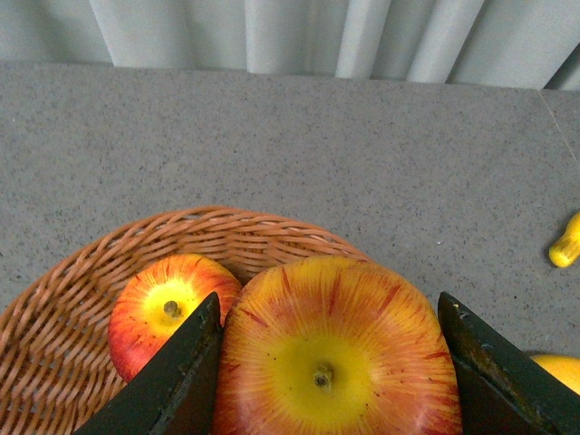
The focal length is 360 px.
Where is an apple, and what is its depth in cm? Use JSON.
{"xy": [164, 294], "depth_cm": 16.9}
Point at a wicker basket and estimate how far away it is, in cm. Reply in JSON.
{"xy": [59, 376], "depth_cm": 19.3}
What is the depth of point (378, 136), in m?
0.352
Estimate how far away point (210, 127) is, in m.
0.341
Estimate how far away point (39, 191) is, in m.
0.288
